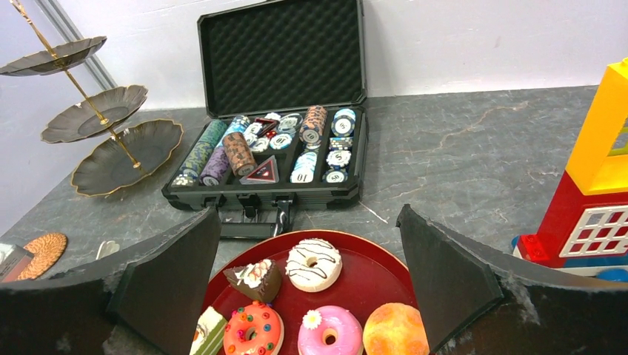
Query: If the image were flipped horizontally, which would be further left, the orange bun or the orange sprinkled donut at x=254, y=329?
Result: The orange bun
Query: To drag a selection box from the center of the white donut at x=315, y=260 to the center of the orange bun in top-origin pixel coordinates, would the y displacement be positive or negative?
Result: Positive
